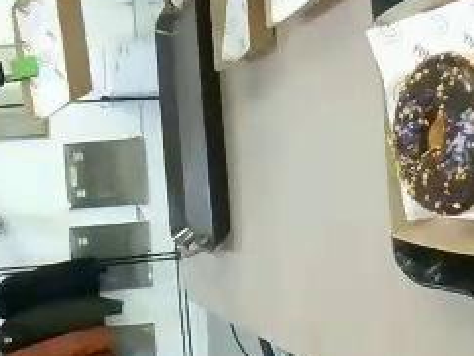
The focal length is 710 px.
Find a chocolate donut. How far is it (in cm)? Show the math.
Location: (451, 148)
Endpoints: (449, 54), (449, 215)
Span in the image = 215 - 54 = 161 px
Physical span: about 9.1 cm
Distance = focal length * physical span / span in the image = 710 * 9.1 / 161 = 40.1 cm
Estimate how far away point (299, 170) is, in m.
0.699
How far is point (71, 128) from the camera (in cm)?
422.2
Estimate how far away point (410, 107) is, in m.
0.415
